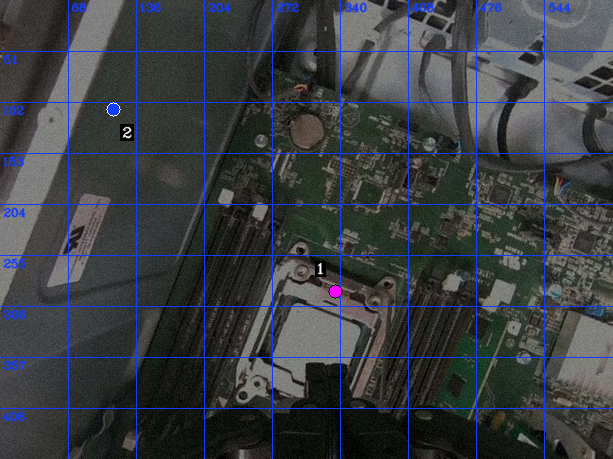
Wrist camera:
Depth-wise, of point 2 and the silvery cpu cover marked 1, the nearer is point 2.
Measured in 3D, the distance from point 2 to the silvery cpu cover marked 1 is 15.0 cm.
